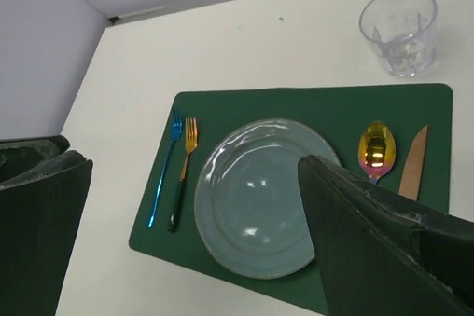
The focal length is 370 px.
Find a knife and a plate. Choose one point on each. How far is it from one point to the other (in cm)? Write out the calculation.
Knife: at (413, 164), depth ≈ 42.7 cm
Plate: at (250, 215), depth ≈ 51.0 cm
Difference in the image plane ≈ 19.9 cm
Depth difference = 51.0 − 42.7 = 8.3 cm
Straight-line distance = √(difference in the image plane² + depth difference²) = √(19.9² + 8.3²) = 21.6 cm
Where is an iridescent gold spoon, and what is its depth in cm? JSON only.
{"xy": [376, 155], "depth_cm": 43.8}
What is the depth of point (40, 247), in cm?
10.5
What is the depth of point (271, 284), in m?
0.460
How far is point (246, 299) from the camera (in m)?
0.469
